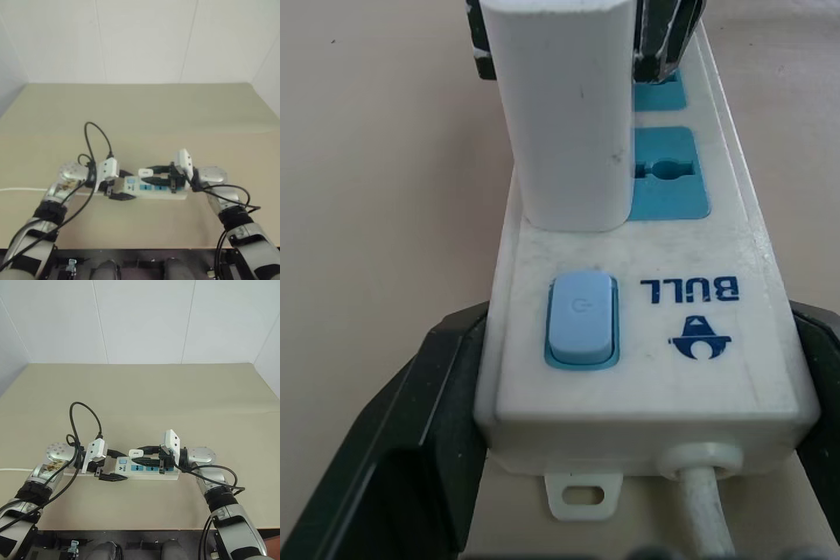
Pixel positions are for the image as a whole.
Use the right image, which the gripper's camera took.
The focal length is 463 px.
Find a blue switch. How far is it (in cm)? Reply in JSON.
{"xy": [582, 321], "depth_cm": 8.2}
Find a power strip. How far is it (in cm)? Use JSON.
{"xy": [679, 291], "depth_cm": 8.8}
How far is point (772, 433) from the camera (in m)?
0.076
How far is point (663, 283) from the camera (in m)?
0.090
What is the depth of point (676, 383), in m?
0.077
